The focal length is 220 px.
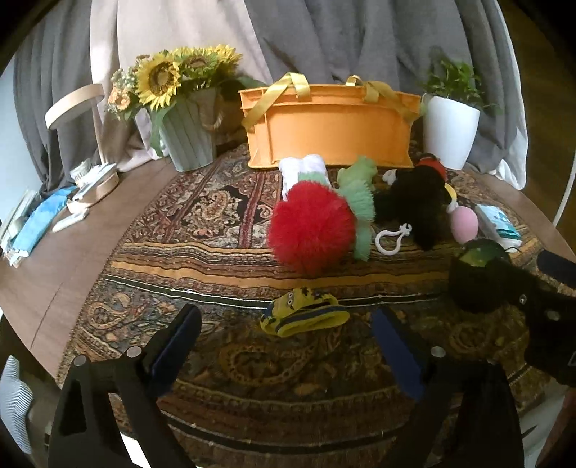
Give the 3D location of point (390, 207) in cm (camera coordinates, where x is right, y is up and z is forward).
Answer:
(11.2, 3.9, 21.4)

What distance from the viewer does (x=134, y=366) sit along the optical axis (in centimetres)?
5.5

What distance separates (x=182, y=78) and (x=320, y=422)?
42.9 cm

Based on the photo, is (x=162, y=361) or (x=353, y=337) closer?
(x=162, y=361)

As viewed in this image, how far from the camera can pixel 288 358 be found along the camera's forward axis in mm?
134

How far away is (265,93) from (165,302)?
290mm

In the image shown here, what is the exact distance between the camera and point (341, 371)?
12.3cm

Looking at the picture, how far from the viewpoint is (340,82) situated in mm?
421

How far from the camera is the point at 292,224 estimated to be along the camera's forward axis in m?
0.162

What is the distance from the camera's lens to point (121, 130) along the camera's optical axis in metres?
0.490

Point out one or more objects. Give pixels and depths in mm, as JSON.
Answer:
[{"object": "rug", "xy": [202, 216], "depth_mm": 271}, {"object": "yellow sock", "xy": [304, 315], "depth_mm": 133}, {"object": "red pompom toy", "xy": [311, 230], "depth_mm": 159}, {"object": "orange crate", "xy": [331, 133], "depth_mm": 314}]

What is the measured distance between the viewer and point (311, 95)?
26.8cm

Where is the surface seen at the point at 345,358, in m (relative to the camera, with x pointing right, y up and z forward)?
(0.040, -0.075, 0.130)

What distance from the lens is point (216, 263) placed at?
0.206 m

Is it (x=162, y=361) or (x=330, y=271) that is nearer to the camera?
(x=162, y=361)

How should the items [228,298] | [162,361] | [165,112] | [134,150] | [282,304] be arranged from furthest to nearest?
[134,150]
[165,112]
[228,298]
[282,304]
[162,361]

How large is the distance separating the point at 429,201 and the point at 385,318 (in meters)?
0.172

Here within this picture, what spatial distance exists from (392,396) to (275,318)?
9.3 cm
